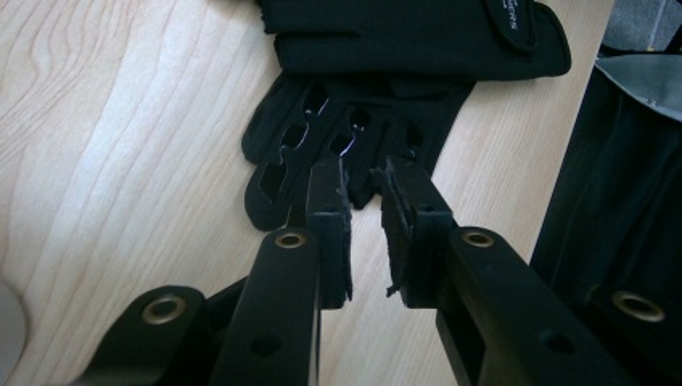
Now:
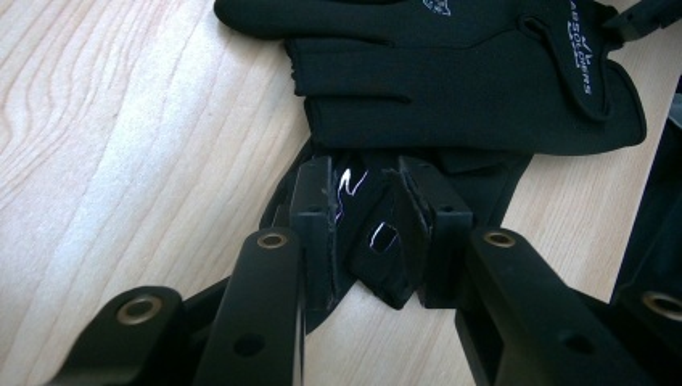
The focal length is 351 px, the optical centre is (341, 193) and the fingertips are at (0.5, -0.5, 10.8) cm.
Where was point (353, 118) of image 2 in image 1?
[313, 50]
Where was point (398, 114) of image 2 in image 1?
[350, 47]
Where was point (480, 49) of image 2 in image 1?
out of view
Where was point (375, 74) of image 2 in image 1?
[330, 14]
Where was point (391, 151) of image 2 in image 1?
[348, 81]
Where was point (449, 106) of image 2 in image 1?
[393, 39]
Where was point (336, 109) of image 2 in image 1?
[299, 44]
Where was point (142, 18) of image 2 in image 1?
out of view
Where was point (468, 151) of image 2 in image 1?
[414, 79]
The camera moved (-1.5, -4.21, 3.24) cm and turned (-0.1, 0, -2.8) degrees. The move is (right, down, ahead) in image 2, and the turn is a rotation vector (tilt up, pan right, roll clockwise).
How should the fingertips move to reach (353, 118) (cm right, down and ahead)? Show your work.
In image 1: (313, 50)
Lens distortion: small
With the camera's turn undone = (313, 50) rotated by (0.1, 0, 2.8) degrees = (320, 48)
Disparity in y = 48 − 118 = -70 px
Pixels from centre = 48 − 193 = -145 px
Depth = (focal length × move down − pixels from centre × move ahead) / disparity = (351 × (-4.21) − (-145) × 3.24) / (-70) = (-1477.71 − (-469.8)) / (-70) = -1007.91 / (-70) = 14.4 cm
Right of the camera = (x − centre x) × depth / focal length = (353 − 341) × 14.4 / 351 = 0.5 cm
Down from the camera = (y − centre y) × depth / focal length = (118 − 193) × 14.4 / 351 = -3.1 cm
Offset = (right, down, depth) − fingertips = (0.5, -3.1, 14.4) − (0.5, -0.5, 10.8) = (0.0, -2.6, 3.6) cm
Between the fingers? no
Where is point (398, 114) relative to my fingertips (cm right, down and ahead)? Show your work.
In image 1: (350, 47)
Lens distortion: small
With the camera's turn undone = (350, 47) rotated by (0.1, 0, 2.8) degrees = (357, 47)
Disparity in y = 47 − 114 = -67 px
Pixels from centre = 47 − 193 = -146 px
Depth = (focal length × move down − pixels from centre × move ahead) / disparity = (351 × (-4.21) − (-146) × 3.24) / (-67) = (-1477.71 − (-473.04)) / (-67) = -1004.67 / (-67) = 15.0 cm
Right of the camera = (x − centre x) × depth / focal length = (398 − 341) × 15.0 / 351 = 2.4 cm
Down from the camera = (y − centre y) × depth / focal length = (114 − 193) × 15.0 / 351 = -3.4 cm
Offset = (right, down, depth) − fingertips = (2.4, -3.4, 15.0) − (0.5, -0.5, 10.8) = (1.9, -2.9, 4.2) cm
Between the fingers? no
